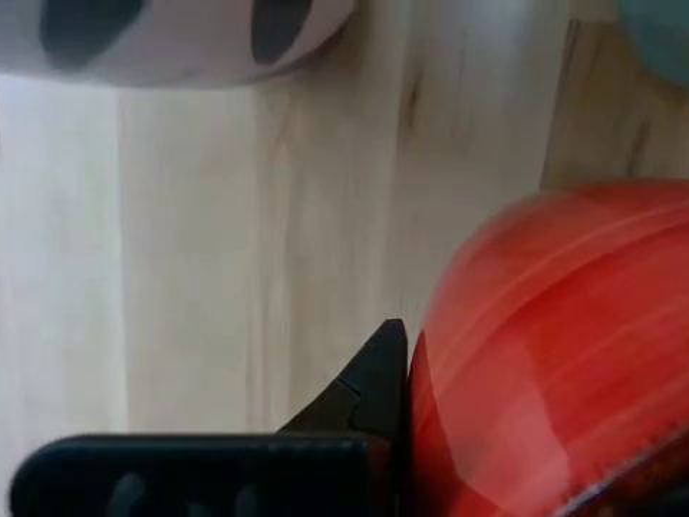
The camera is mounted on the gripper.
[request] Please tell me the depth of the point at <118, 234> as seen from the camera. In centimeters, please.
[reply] Its depth is about 16.6 centimeters.
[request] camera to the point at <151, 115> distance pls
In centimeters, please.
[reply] Roughly 15.3 centimeters.
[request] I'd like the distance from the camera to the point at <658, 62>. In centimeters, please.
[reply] It's 11.7 centimeters away.
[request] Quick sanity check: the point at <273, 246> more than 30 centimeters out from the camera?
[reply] No.
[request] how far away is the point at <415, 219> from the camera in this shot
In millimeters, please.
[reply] It's about 142 millimeters away.
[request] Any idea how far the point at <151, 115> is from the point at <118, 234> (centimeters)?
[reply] 4.2 centimeters or so.
